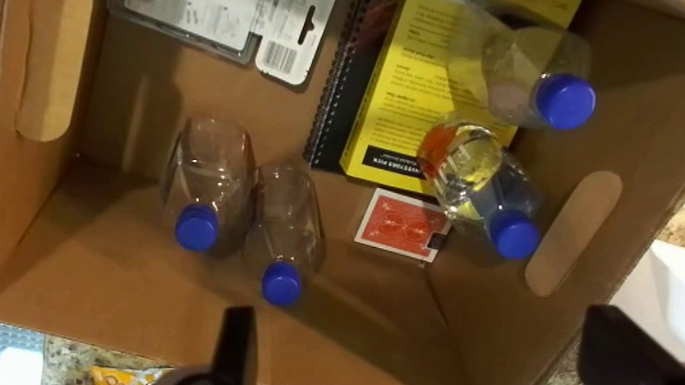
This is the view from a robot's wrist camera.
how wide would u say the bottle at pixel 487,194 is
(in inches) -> It's about 2.6 inches across.
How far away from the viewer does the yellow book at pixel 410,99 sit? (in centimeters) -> It's roughly 53.1 centimeters from the lens.
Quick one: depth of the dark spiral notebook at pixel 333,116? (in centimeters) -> It's roughly 55.0 centimeters from the lens.
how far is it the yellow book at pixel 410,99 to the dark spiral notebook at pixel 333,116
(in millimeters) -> Estimated: 70 millimeters.
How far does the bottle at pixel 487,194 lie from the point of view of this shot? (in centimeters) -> Estimated at 43.9 centimeters.
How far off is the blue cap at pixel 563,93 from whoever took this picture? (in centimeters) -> It's 35.0 centimeters away.
